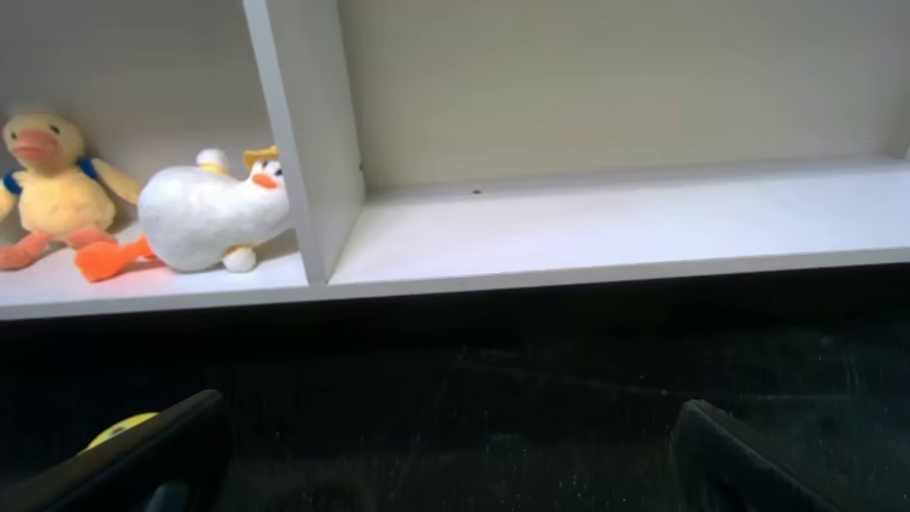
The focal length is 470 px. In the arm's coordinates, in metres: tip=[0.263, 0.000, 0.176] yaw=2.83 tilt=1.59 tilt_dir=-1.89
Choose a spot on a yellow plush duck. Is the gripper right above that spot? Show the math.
Yellow plush duck: pixel (51, 185)
Going straight down, the gripper lands: below the image
Gap right in the image ≈ -0.336 m
Gap up in the image ≈ 0.286 m
Image right, in the arm's axes = (cos(yaw), sin(yaw)) = (cos(2.83), sin(2.83)) = (-0.952, 0.307)
Image up, in the arm's axes = (-sin(yaw), cos(yaw)) = (-0.307, -0.952)
Move = gap right × image right + gap up × image up = -0.336 × (-0.952, 0.307) + 0.286 × (-0.307, -0.952) = (0.232, -0.375) m
Goal = tip + move = (0.263, 0.000) + (0.232, -0.375) = (0.495, -0.375) m
Length of the move = √(0.232² + (-0.375)²) = 0.441 m
Lined up (within 0.02 m)? 0.441 ≥ 0.02, so no
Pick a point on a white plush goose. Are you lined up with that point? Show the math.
White plush goose: pixel (213, 215)
Going straight down, the gripper lands: below the image
Gap right in the image ≈ -0.168 m
Gap up in the image ≈ 0.216 m
Image right, in the arm's axes = (cos(yaw), sin(yaw)) = (cos(2.83), sin(2.83)) = (-0.952, 0.307)
Image up, in the arm's axes = (-sin(yaw), cos(yaw)) = (-0.307, -0.952)
Move = gap right × image right + gap up × image up = -0.168 × (-0.952, 0.307) + 0.216 × (-0.307, -0.952) = (0.094, -0.257) m
Goal = tip + move = (0.263, 0.000) + (0.094, -0.257) = (0.357, -0.257) m
Length of the move = √(0.094² + (-0.257)²) = 0.274 m
Lined up (within 0.02 m)? 0.274 ≥ 0.02, so no
